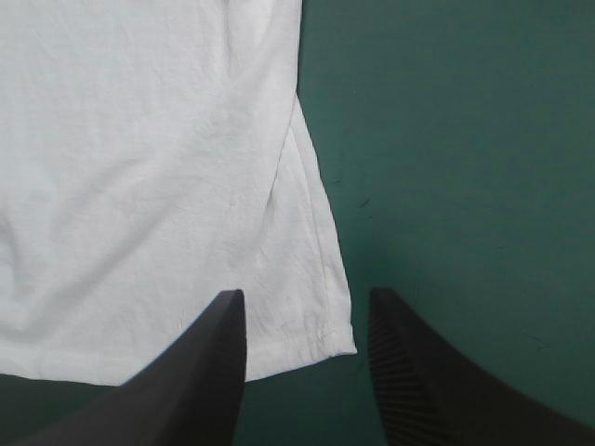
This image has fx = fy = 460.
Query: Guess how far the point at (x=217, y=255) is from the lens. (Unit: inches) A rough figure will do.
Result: 12 in
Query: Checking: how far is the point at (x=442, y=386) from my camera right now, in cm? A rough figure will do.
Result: 7 cm
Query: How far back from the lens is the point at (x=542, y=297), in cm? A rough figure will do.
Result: 28 cm
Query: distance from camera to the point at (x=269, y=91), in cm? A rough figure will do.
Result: 30 cm
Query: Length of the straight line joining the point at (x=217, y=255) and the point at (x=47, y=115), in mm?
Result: 160 mm
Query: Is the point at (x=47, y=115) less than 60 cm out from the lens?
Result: yes
